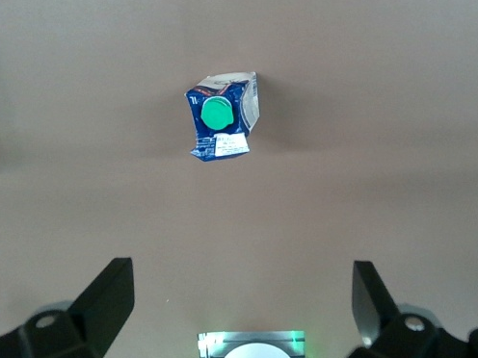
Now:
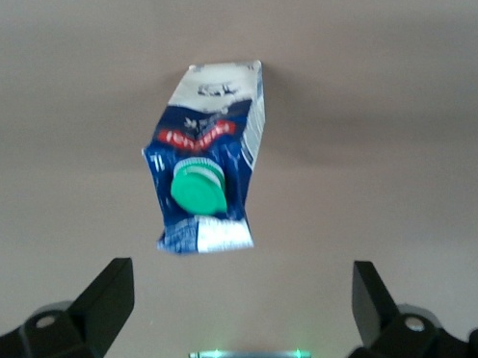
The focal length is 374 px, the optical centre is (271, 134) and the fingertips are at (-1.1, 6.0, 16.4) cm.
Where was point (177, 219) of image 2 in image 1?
[204, 135]
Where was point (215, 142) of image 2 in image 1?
[225, 90]
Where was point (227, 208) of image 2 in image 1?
[233, 125]
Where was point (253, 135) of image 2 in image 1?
[250, 113]
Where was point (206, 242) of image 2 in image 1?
[221, 149]
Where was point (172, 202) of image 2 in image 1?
[201, 122]
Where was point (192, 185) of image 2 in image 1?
[213, 108]
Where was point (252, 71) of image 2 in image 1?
[249, 74]
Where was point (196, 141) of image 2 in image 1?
[215, 92]
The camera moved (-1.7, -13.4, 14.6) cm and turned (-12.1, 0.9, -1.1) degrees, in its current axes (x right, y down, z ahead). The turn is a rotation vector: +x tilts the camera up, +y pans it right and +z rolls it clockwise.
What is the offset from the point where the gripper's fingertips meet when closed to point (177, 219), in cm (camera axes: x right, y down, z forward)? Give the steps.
Same point in image 1: (204, 135)
Lens distortion: small
Corrected for the turn = (204, 135) rotated by (12.1, -0.9, 1.1) degrees = (197, 53)
Disparity in y = 53 - 219 = -166 px
Pixels from centre = 53 - 134 = -81 px
Depth = (focal length * move down - pixels from centre * move ahead) / disparity = (374 * (-13.4) - (-81) * 14.6) / (-166) = (-5011.6 - (-1182.6)) / (-166) = -3829 / (-166) = 23.1 cm
Right of the camera = (x - centre x) * depth / focal length = (177 - 271) * 23.1 / 374 = -5.8 cm
Down from the camera = (y - centre y) * depth / focal length = (219 - 134) * 23.1 / 374 = 5.3 cm
Offset = (right, down, depth) - fingertips = (-5.8, 5.3, 23.1) - (-1.1, 6.0, 16.4) = (-4.7, -0.7, 6.7) cm
Is that point where the fingertips would close? no
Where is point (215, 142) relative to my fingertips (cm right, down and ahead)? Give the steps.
Same point in image 1: (225, 90)
Lens distortion: small
Corrected for the turn = (225, 90) rotated by (12.1, -0.9, 1.1) degrees = (218, 5)
Disparity in y = 5 - 142 = -137 px
Pixels from centre = 5 - 134 = -129 px
Depth = (focal length * move down - pixels from centre * move ahead) / disparity = (374 * (-13.4) - (-129) * 14.6) / (-137) = (-5011.6 - (-1883.4)) / (-137) = -3128.2 / (-137) = 22.8 cm
Right of the camera = (x - centre x) * depth / focal length = (215 - 271) * 22.8 / 374 = -3.4 cm
Down from the camera = (y - centre y) * depth / focal length = (142 - 134) * 22.8 / 374 = 0.5 cm
Offset = (right, down, depth) - fingertips = (-3.4, 0.5, 22.8) - (-1.1, 6.0, 16.4) = (-2.3, -5.5, 6.4) cm
Is that point where the fingertips would close? no
